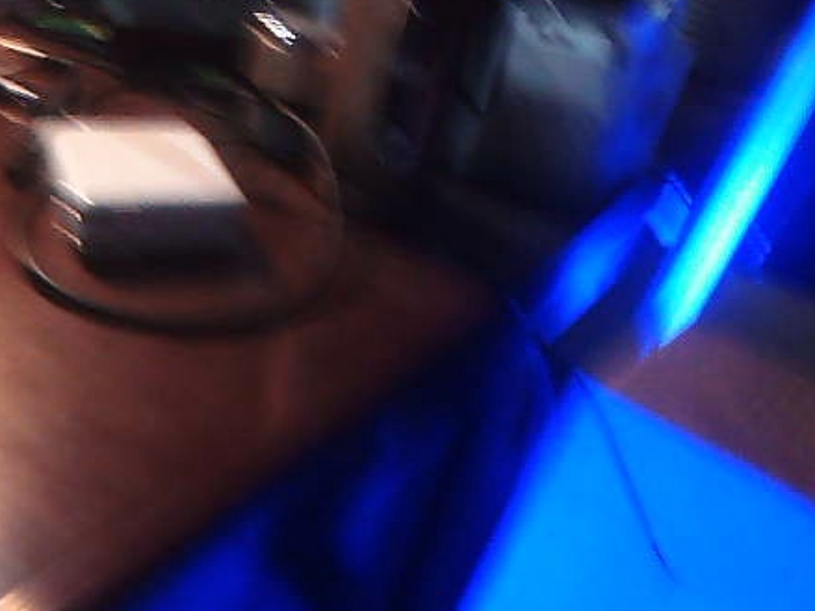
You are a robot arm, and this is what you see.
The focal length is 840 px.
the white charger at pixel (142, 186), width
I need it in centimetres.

8.6

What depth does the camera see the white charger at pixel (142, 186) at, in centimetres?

38.4

